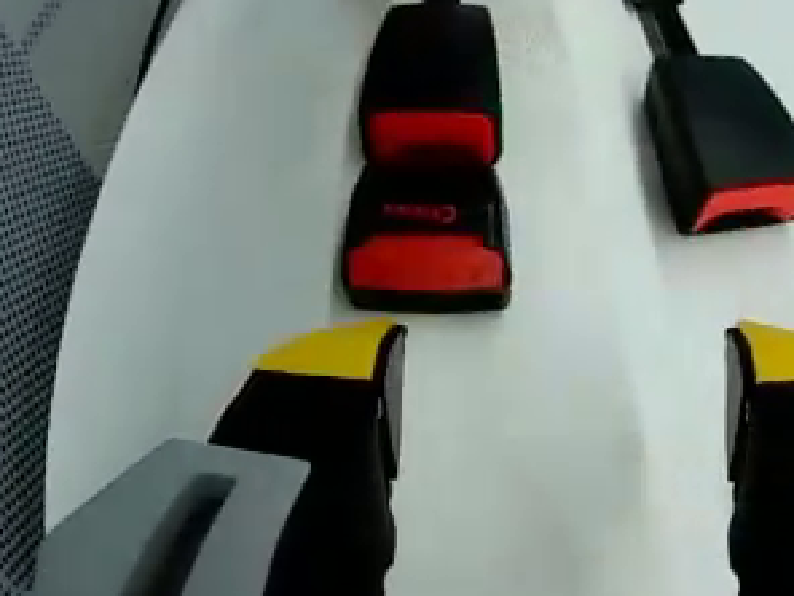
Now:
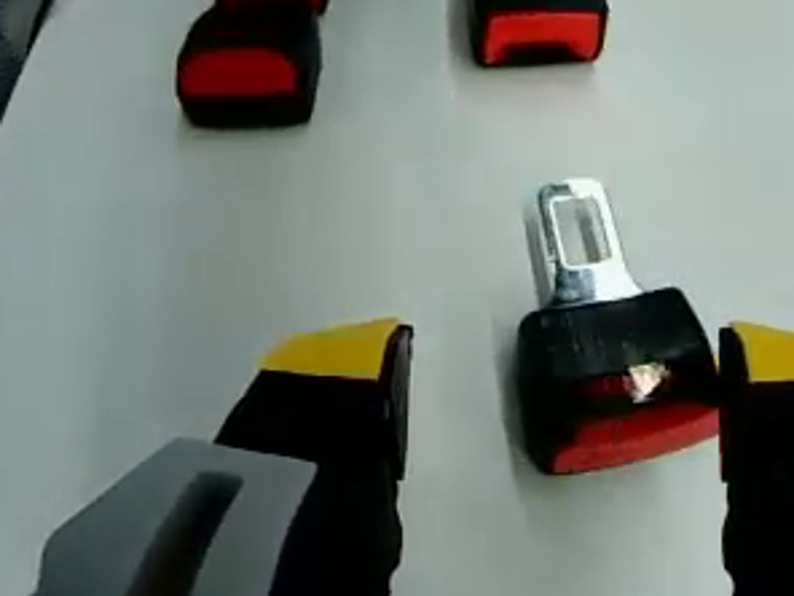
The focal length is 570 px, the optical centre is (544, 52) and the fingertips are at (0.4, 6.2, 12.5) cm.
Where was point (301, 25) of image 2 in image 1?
[483, 189]
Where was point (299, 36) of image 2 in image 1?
[481, 201]
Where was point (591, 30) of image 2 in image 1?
out of view
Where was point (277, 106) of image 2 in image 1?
[474, 301]
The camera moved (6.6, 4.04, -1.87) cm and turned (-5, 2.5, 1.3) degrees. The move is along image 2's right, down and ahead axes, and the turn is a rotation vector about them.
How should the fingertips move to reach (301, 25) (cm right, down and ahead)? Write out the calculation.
Match in image 1: (483, 189)
Lens distortion: too large to triangulate
Depth by eye ~ 19.6 cm
Right of the camera ~ -8.9 cm
Down from the camera ~ -1.0 cm
Offset = (right, down, depth) - fingertips = (-8.9, -1.0, 19.6) - (0.4, 6.2, 12.5) = (-9.3, -7.2, 7.1) cm
Would closing now pinch that exact spot? no
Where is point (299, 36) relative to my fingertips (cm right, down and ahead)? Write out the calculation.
Match in image 1: (481, 201)
Lens distortion: too large to triangulate
Depth by eye ~ 18.9 cm
Right of the camera ~ -8.7 cm
Down from the camera ~ -0.6 cm
Offset = (right, down, depth) - fingertips = (-8.7, -0.6, 18.9) - (0.4, 6.2, 12.5) = (-9.1, -6.8, 6.4) cm
Would closing now pinch that exact spot? no
